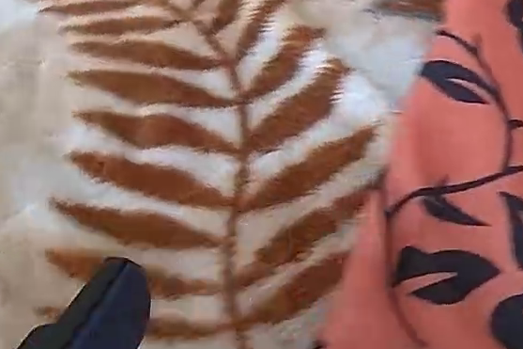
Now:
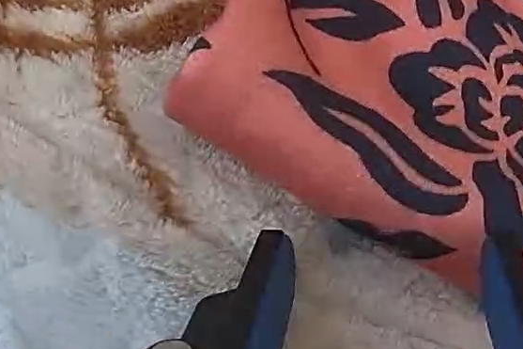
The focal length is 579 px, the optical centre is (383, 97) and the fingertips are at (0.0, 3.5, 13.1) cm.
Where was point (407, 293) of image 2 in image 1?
out of view
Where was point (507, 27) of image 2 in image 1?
out of view
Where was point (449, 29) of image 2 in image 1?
out of view
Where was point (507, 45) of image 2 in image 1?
out of view
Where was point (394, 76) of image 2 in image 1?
[494, 325]
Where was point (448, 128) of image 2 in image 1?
out of view
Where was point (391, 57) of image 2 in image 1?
[490, 308]
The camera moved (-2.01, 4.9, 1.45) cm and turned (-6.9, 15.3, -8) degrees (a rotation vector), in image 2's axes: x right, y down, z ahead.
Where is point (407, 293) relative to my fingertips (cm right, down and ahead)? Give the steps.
In image 1: out of view, so can't triangulate
Depth ≈ 13.8 cm
Right of the camera ≈ 0.6 cm
Down from the camera ≈ 4.9 cm
Offset = (right, down, depth) − fingertips = (0.6, 4.9, 13.8) − (0.0, 3.5, 13.1) = (0.6, 1.4, 0.7) cm
Would closing now pinch that exact spot? maybe
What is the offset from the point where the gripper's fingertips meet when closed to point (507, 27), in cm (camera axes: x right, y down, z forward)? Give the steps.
In image 1: out of view, so can't triangulate
Depth ≈ 16.3 cm
Right of the camera = (x − centre x) × depth ÷ focal length = (507 − 383) × 16.3 ÷ 579 = 3.5 cm
Down from the camera = (y − centre y) × depth ÷ focal length = (27 − 97) × 16.3 ÷ 579 = -2.0 cm
Offset = (right, down, depth) − fingertips = (3.5, -2.0, 16.3) − (0.0, 3.5, 13.1) = (3.5, -5.5, 3.2) cm
Would closing now pinch that exact spot? no
